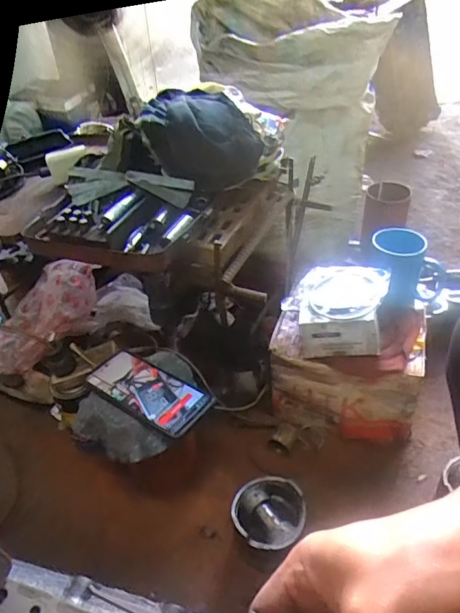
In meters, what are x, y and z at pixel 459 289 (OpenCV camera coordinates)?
(0.459, -0.033, 0.949)

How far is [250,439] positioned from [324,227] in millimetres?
555

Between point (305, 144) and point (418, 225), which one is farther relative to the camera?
point (418, 225)

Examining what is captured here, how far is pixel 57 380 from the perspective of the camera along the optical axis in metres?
0.683

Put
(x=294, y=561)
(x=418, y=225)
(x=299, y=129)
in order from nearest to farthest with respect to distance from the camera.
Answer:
(x=294, y=561)
(x=299, y=129)
(x=418, y=225)

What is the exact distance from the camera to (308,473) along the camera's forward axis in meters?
0.735

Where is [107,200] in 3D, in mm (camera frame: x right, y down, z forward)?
(-163, -141, 628)

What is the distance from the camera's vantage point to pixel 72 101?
1.748 meters

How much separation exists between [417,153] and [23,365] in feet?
4.694

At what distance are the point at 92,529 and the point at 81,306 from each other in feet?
1.225

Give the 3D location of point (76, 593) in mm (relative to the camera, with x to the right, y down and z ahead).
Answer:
(-110, 207, 341)

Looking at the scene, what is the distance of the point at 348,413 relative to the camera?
0.727 meters

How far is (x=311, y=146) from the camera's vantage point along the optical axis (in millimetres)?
980

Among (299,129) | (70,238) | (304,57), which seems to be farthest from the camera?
(299,129)

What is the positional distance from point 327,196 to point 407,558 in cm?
95.5

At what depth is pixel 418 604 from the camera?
0.655 feet

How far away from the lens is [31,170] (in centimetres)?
76.6

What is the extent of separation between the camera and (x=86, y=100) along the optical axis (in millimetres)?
1734

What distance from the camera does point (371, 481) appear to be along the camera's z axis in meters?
0.718

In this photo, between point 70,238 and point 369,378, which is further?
point 369,378

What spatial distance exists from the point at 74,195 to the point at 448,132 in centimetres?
163.9

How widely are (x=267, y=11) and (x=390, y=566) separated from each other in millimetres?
1163

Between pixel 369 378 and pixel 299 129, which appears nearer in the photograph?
pixel 369 378
